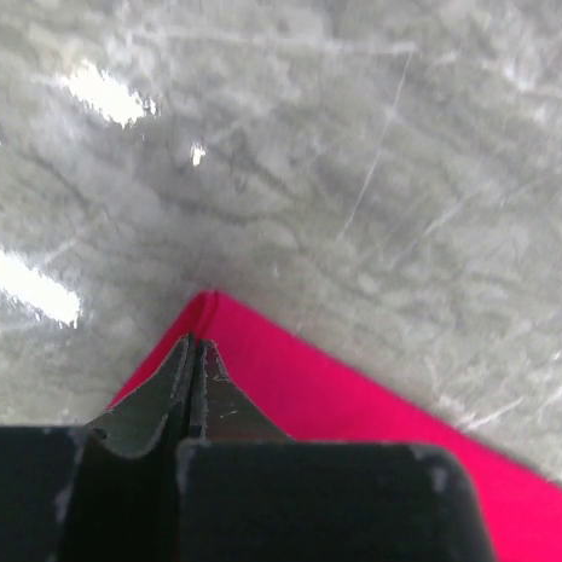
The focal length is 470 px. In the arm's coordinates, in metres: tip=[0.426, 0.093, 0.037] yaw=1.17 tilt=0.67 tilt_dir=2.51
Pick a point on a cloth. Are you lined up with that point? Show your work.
Cloth: at (548, 537)
Spot straight below the gripper: (191, 330)
Gap right in the picture ≈ 0.173 m
Gap up in the picture ≈ -0.114 m
Picture right, in the arm's axes = (cos(yaw), sin(yaw)) = (cos(1.17), sin(1.17)) = (0.390, 0.921)
Picture up, in the arm's axes = (-sin(yaw), cos(yaw)) = (-0.921, 0.390)
Move = gap right * picture right + gap up * picture up = 0.173 * (0.390, 0.921) + (-0.114) * (-0.921, 0.390) = (0.172, 0.115) m
New position = tip + move = (0.426, 0.093) + (0.172, 0.115) = (0.598, 0.208) m
Distance to move = sqrt(0.172^2 + 0.115^2) = 0.207 m
Lined up (within 0.02 m)? 0.207 >= 0.02, so no
